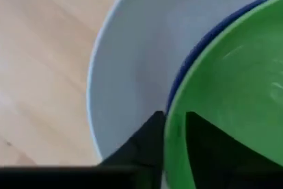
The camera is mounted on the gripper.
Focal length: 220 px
The gap from the gripper tips to the green bowl seen at (266, 85) is around 0.06 m.
